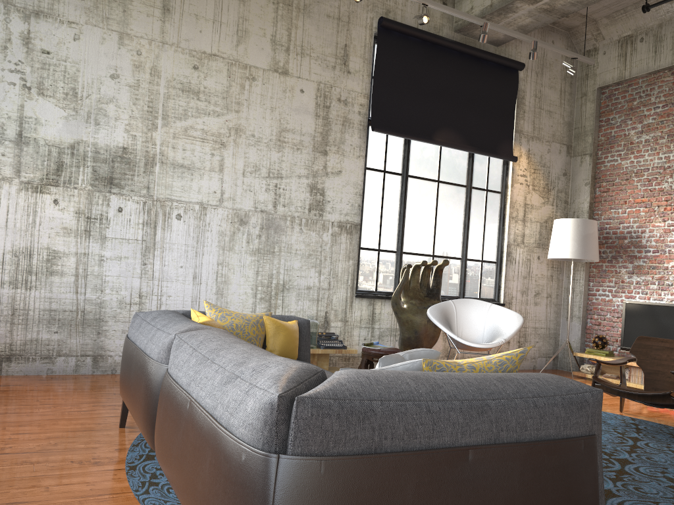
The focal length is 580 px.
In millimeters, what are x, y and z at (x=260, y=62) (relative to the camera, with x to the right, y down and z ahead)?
(-875, -2402, 6714)

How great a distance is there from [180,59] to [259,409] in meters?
5.59

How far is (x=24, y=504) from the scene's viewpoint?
2672mm

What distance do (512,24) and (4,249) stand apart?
6.59 m

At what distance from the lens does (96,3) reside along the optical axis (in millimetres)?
5873

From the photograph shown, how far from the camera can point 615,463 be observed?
13.2 feet

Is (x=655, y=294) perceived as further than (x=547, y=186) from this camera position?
No

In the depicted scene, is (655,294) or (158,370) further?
(655,294)

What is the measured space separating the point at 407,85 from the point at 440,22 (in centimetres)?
107

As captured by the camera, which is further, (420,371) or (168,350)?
(168,350)

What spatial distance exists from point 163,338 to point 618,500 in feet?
8.76

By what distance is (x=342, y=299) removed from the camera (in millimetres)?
7280

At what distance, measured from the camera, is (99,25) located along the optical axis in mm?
5887

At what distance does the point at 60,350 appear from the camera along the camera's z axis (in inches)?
227

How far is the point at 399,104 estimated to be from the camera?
7620 millimetres

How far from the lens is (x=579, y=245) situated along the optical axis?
808 centimetres

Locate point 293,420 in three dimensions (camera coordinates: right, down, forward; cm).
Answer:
(-11, 40, 154)

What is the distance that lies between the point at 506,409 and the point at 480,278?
6797 millimetres

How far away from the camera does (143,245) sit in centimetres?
614

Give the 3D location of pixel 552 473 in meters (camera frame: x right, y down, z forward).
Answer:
(0.69, 0.65, 1.88)

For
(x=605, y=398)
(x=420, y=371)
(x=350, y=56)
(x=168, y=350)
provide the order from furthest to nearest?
(x=350, y=56) → (x=605, y=398) → (x=168, y=350) → (x=420, y=371)

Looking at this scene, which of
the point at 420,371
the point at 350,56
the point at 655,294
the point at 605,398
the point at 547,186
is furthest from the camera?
the point at 547,186

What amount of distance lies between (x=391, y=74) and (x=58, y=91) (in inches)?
156
